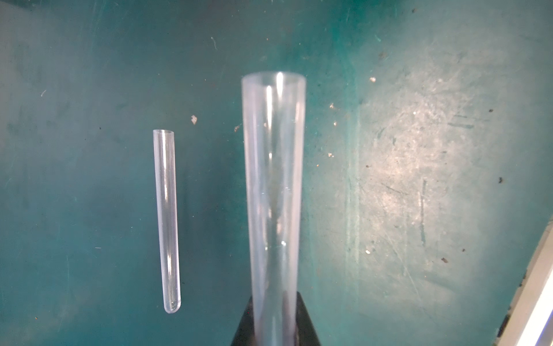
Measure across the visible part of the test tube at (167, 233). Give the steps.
Real size ≈ 15.6 cm
Edge pixels: (163, 129), (171, 313)
Size in the image = √((171 - 163)² + (313 - 129)²) = 184 px
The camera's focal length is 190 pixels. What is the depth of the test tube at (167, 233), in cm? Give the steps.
Depth = focal length · real size / size in the image = 190 · 15.6 / 184 = 16.1 cm
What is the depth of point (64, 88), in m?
0.18
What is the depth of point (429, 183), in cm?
13.4
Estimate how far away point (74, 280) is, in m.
0.20
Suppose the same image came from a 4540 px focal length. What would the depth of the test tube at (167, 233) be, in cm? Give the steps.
Depth = focal length · real size / size in the image = 4540 · 15.6 / 184 = 384.9 cm
